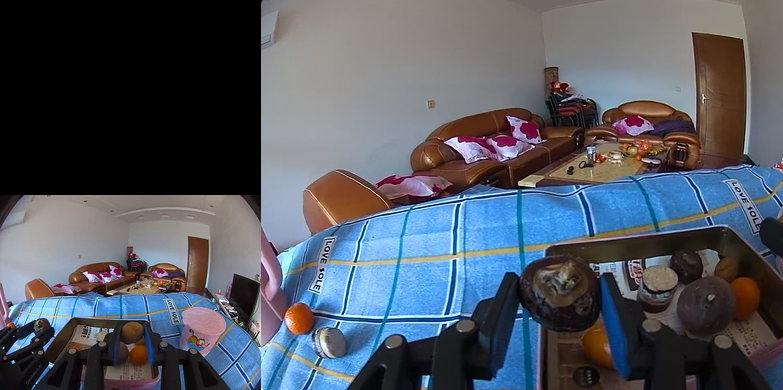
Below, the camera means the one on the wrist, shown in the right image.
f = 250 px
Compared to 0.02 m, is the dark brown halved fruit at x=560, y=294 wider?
Yes
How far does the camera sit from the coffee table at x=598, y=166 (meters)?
It's about 1.659 m away.
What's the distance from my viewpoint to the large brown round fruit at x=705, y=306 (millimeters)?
142 mm, roughly.
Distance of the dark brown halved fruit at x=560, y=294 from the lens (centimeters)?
The dark brown halved fruit at x=560, y=294 sits about 10.4 cm away.
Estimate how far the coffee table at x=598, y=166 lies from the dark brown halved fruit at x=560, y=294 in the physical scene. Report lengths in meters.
Best guess: 1.627 m.
